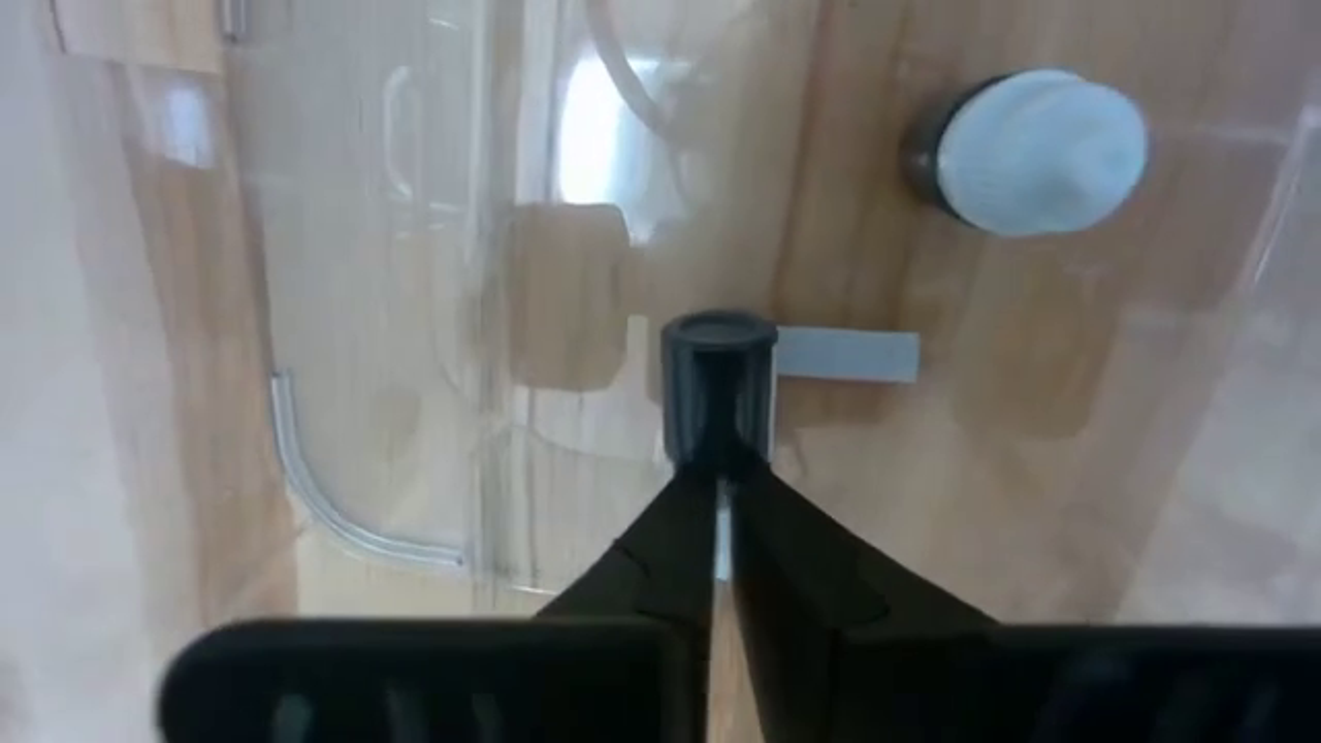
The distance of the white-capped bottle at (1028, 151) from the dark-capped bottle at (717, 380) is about 2 inches.
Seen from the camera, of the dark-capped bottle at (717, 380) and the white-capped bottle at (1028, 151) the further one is the dark-capped bottle.
